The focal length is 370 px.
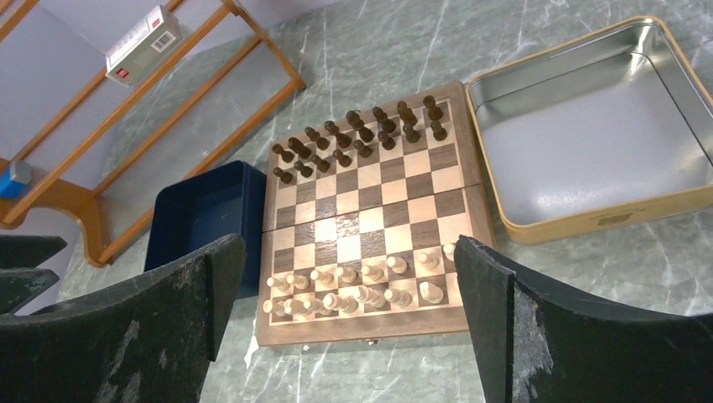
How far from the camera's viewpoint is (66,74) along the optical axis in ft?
2.52

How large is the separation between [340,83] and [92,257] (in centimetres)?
52.7

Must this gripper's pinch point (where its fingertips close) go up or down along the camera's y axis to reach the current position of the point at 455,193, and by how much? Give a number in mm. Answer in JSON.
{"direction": "up", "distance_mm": 25}

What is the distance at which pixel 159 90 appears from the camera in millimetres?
806

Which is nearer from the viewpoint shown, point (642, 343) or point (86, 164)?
point (642, 343)

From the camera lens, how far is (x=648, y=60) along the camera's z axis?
1.233ft

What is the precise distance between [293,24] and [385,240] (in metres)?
0.49

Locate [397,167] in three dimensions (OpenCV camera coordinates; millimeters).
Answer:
(41, -39, 437)

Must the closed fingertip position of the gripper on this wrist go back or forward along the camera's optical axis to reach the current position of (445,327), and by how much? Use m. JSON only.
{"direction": "forward", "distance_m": 0.201}

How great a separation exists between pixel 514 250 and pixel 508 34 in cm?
28.5

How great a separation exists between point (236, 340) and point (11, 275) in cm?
26.5

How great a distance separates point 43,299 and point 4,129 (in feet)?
1.08

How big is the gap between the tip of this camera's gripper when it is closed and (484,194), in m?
0.27

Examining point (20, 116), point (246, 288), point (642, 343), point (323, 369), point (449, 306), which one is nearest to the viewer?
point (642, 343)

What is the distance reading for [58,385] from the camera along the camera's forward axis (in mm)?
61

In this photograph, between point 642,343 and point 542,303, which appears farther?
point 542,303

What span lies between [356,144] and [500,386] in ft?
1.21

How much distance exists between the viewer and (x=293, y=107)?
23.39 inches

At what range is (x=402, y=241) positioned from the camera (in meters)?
0.40

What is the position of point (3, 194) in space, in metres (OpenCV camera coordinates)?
(-0.560, -0.008, 0.563)

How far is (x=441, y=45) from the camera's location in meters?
0.51

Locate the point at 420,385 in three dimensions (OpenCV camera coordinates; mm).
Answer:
(58, 186, 363)

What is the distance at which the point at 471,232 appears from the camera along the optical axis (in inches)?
14.60

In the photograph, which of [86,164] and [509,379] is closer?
[509,379]

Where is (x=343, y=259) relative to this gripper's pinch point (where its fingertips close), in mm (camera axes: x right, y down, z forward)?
(-17, 51, 275)

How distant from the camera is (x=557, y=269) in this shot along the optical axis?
0.35m

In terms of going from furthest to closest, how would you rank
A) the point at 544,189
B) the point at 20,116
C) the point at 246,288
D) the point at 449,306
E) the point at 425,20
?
the point at 20,116
the point at 425,20
the point at 246,288
the point at 544,189
the point at 449,306
